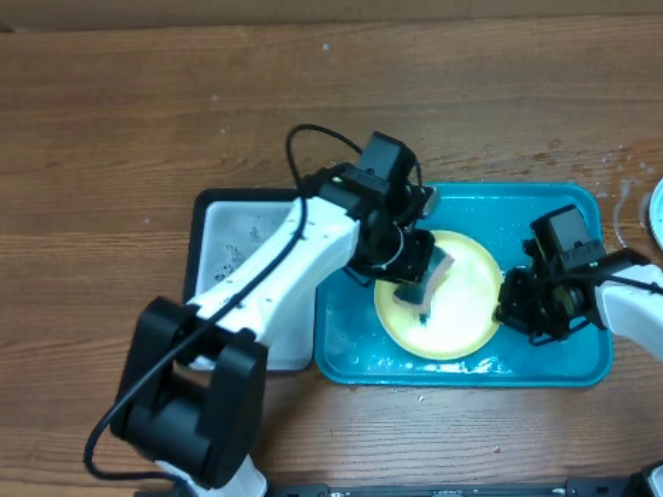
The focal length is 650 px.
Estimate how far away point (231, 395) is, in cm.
44.0
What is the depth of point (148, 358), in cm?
45.3
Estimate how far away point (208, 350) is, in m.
0.479
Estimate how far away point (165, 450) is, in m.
0.463
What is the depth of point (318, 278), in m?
0.567
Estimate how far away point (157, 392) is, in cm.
47.4
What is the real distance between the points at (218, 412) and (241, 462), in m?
0.081
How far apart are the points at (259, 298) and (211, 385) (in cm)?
7.6
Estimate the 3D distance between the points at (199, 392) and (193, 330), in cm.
5.0
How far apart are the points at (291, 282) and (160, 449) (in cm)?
15.3
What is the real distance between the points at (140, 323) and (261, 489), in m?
0.301
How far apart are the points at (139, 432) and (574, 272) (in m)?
0.431
